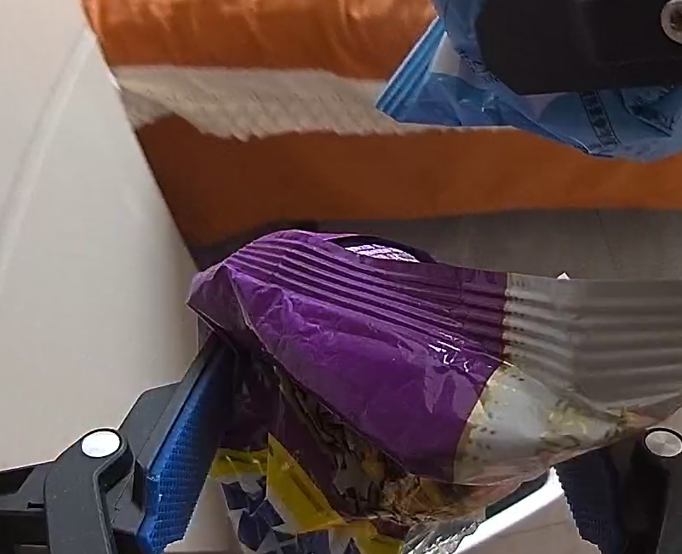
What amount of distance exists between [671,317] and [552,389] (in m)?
0.026

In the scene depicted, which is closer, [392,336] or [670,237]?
[392,336]

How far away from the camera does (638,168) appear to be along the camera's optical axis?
71.1 centimetres

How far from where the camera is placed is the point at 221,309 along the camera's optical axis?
121 millimetres

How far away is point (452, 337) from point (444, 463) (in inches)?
0.92

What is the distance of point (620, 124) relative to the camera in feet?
0.274

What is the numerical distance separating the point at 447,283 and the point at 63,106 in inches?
11.58

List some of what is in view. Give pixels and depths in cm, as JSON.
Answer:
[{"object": "purple snack bag", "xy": [376, 352], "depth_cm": 9.4}]

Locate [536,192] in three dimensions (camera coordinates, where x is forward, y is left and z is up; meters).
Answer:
(0.771, -0.306, 0.128)

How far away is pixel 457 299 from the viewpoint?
98 millimetres

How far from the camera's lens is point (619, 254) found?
915 millimetres

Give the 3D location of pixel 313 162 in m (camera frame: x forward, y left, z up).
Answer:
(0.674, 0.036, 0.148)

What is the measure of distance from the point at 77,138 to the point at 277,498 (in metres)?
0.291

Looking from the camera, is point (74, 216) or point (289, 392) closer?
point (289, 392)

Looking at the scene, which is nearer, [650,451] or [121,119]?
[650,451]

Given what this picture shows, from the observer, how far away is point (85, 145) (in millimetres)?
325

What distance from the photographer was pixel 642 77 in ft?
0.190

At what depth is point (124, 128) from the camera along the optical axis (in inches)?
15.61
